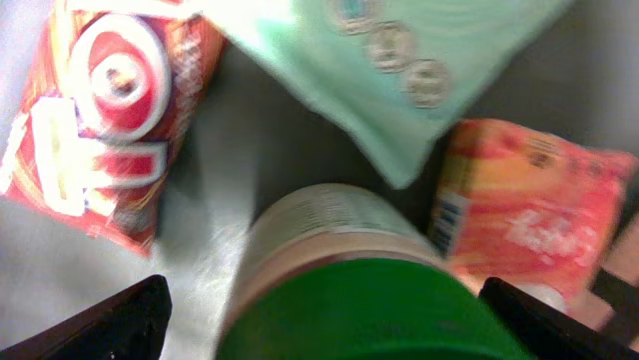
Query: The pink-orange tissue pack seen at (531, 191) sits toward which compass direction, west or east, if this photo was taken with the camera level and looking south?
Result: west
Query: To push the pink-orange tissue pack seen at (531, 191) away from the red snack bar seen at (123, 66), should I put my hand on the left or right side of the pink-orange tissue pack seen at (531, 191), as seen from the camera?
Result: left
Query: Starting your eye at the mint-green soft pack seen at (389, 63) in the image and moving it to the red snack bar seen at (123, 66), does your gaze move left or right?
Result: left
